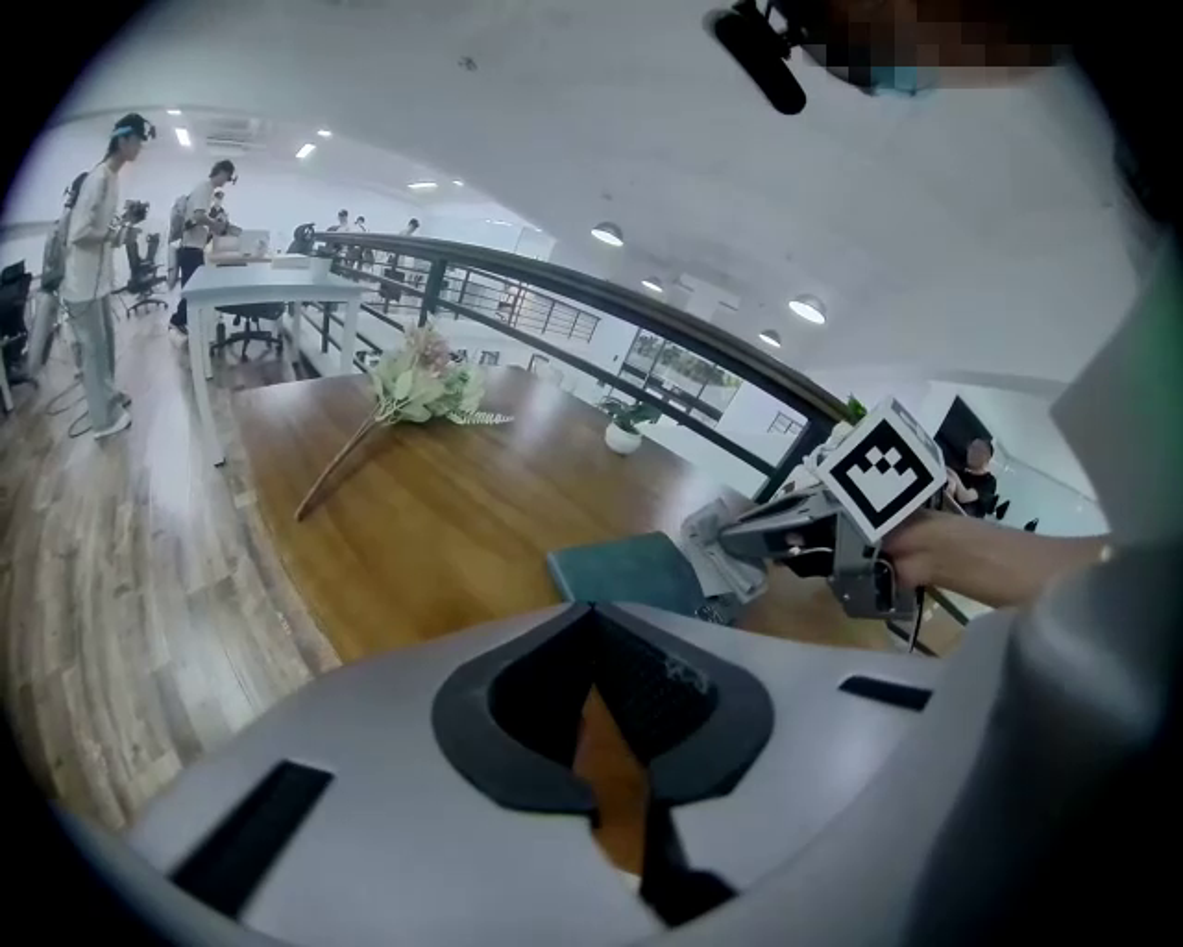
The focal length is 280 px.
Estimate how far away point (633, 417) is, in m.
0.435
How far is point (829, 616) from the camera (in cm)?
29.8
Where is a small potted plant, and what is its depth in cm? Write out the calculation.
Pixel: (621, 435)
Endpoints: (624, 454), (631, 403)
Apparent span = √((631 − 624)² + (454 − 403)²) = 51 px
Real span ≈ 8.3 cm
Distance from the camera = focal length × real span ÷ apparent span = 280 × 8.3 ÷ 51 = 45.6 cm
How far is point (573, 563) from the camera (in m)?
0.217
